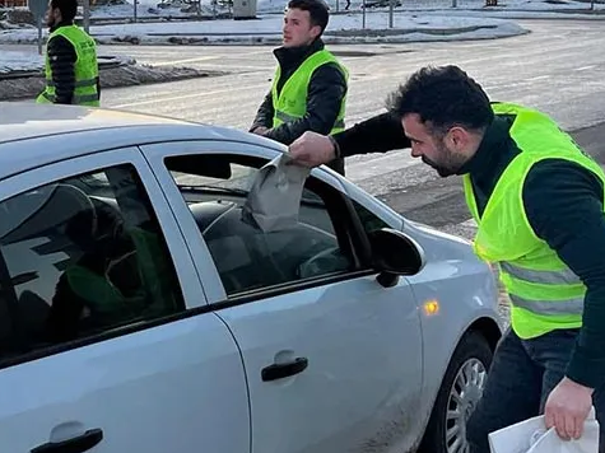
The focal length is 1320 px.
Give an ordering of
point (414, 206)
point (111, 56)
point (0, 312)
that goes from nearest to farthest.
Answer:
point (0, 312)
point (414, 206)
point (111, 56)

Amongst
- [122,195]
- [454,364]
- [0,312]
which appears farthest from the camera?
[454,364]

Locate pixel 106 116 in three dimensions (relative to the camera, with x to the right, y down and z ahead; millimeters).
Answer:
(-564, -319, 3794)

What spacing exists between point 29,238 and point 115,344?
0.32 m

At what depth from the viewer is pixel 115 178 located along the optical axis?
3.39m

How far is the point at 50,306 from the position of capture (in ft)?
9.86

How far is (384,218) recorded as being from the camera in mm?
4604

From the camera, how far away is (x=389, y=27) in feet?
186

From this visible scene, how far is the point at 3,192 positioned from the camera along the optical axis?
2959 millimetres

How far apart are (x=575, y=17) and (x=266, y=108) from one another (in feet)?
213

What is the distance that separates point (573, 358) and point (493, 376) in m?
0.58

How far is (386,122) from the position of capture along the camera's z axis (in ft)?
13.5

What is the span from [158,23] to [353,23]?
12027mm

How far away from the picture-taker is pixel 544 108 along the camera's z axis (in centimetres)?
2021

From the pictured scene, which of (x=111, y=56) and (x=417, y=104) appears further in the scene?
(x=111, y=56)

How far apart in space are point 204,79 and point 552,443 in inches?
961

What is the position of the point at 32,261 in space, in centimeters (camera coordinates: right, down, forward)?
(-62, 8, 300)

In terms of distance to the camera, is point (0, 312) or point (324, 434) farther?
point (324, 434)

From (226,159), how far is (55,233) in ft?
3.20

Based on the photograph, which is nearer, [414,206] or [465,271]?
[465,271]

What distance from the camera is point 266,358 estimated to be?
11.7 feet

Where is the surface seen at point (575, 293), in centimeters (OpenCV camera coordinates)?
(70, 17, 356)

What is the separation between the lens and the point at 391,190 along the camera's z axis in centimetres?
1210
